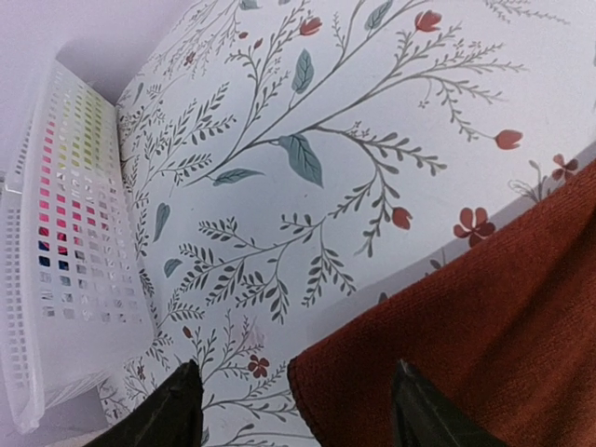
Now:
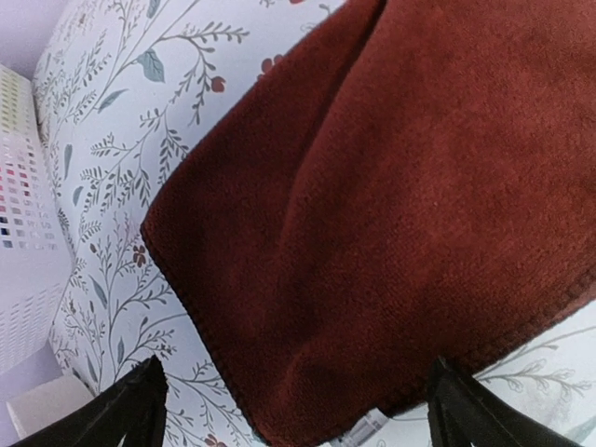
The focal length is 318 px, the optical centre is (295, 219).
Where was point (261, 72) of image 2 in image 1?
[459, 222]
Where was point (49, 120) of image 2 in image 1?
[137, 163]
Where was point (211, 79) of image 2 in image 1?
[393, 208]
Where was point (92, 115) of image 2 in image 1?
[204, 183]
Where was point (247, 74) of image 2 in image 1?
[441, 220]
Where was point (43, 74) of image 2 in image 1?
[131, 105]
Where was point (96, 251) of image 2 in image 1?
[191, 337]
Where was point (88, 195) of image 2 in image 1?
[190, 274]
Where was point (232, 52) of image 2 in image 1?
[422, 183]
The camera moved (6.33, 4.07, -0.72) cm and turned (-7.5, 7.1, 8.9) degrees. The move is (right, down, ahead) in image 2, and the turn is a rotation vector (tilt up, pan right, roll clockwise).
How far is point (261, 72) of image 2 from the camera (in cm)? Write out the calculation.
Match in image 1: (459, 222)
Lens distortion: too large to triangulate
Depth by eye ≈ 12.8 cm
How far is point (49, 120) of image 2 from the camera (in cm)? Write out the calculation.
Match in image 1: (137, 163)
Lens distortion: too large to triangulate
Depth by eye ≈ 24.6 cm
